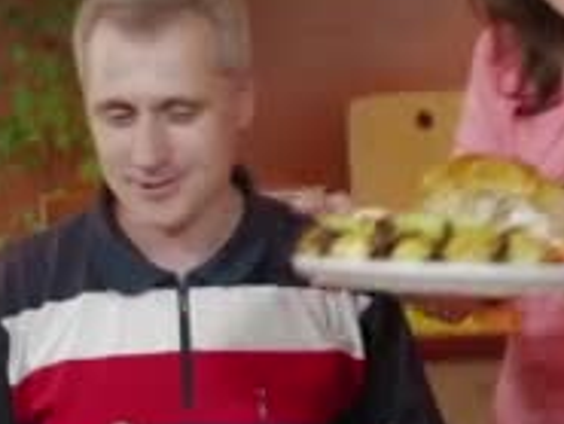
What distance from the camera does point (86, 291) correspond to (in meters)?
1.86

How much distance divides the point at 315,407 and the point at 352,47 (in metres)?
1.66

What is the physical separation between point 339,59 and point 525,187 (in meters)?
1.74

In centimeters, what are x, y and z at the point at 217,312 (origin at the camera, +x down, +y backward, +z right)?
(9, -185, -6)

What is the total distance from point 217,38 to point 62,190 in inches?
64.5

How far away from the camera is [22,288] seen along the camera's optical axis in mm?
1888

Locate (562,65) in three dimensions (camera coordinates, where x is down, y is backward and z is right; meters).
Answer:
(-0.15, -2.03, 0.28)

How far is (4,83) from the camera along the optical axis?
3.42 meters

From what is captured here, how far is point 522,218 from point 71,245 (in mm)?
436

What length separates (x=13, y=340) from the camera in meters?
1.88

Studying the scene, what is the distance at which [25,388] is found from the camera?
1.87 m

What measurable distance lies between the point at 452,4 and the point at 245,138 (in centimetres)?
41

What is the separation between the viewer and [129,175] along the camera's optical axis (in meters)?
1.79

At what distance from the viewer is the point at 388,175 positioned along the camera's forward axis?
130 inches

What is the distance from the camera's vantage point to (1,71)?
135 inches

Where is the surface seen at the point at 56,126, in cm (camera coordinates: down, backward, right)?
(-14, -332, -36)

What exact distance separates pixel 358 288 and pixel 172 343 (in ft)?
0.76

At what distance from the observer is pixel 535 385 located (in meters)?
1.97
